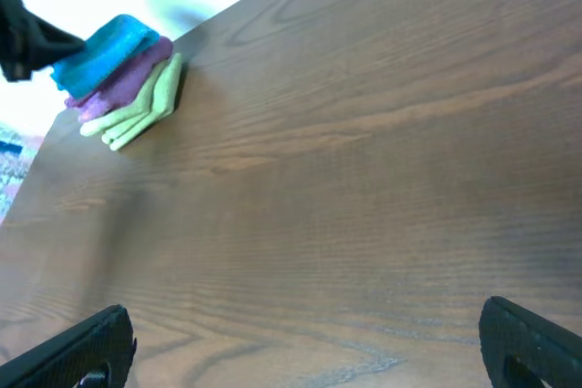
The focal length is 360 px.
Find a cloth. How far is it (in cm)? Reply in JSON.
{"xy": [122, 39], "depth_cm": 51.8}
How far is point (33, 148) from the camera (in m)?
1.146
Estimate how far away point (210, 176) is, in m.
0.429
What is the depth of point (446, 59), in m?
0.302
